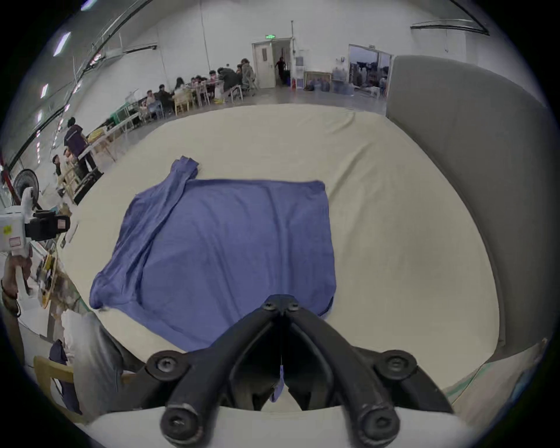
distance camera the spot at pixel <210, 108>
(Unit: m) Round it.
3.52m.
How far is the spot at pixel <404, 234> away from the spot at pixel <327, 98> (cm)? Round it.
511cm.
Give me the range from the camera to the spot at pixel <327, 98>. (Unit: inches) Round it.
146in.
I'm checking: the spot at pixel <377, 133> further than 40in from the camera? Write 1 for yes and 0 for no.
0
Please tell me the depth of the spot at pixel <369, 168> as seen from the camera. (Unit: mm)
434mm.
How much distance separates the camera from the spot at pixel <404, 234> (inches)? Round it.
11in.
